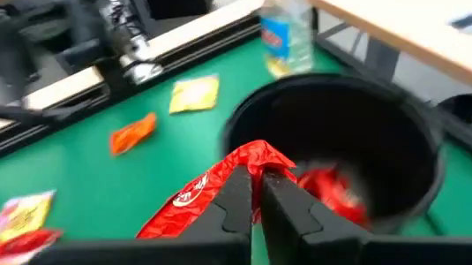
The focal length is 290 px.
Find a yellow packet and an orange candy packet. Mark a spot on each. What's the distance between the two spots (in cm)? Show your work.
Yellow packet: pixel (195, 92), depth ≈ 51.7 cm
Orange candy packet: pixel (126, 136), depth ≈ 47.0 cm
Gap in the image plane ≈ 13.3 cm
Depth gap = 51.7 − 47.0 = 4.7 cm
Straight-line distance = √(gap in the image plane² + depth gap²) = √(13.3² + 4.7²) = 14.1 cm
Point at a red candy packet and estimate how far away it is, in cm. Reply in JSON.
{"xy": [256, 155], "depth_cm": 10.7}
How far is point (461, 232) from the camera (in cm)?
28.9
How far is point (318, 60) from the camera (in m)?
0.500
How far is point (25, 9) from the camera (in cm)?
22.5
